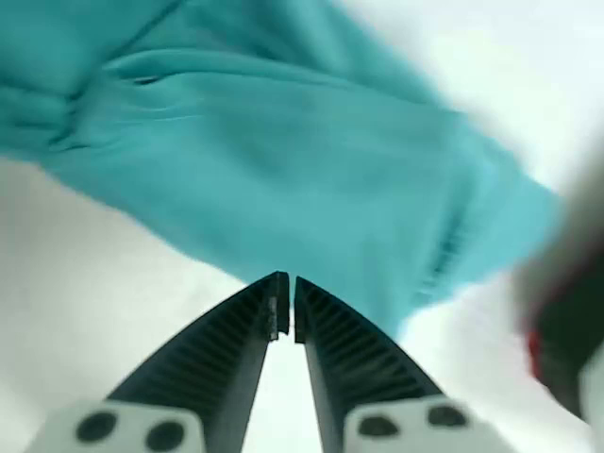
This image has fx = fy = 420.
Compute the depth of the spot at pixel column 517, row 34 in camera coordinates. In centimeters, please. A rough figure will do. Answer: 15 centimeters
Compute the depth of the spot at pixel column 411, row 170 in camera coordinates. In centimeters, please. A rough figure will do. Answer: 17 centimeters
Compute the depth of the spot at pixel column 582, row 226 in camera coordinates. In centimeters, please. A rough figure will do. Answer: 18 centimeters
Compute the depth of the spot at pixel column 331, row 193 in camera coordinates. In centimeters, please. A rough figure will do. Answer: 17 centimeters
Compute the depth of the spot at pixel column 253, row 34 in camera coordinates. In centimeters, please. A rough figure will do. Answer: 15 centimeters
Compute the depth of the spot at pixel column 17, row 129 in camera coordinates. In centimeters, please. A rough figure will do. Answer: 17 centimeters
